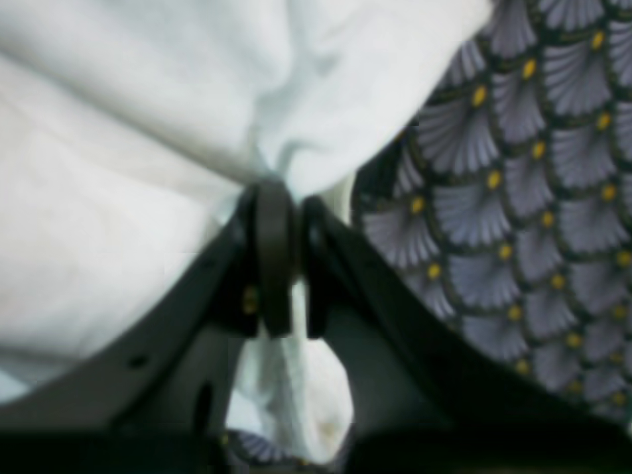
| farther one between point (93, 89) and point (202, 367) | point (93, 89) |
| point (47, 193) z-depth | 0.10 m |
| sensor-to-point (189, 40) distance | 0.09 m |
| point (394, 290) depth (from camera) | 0.08 m |
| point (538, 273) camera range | 0.16 m |
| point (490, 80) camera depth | 0.13 m |
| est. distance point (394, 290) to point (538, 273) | 0.11 m |
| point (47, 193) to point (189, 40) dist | 0.06 m |
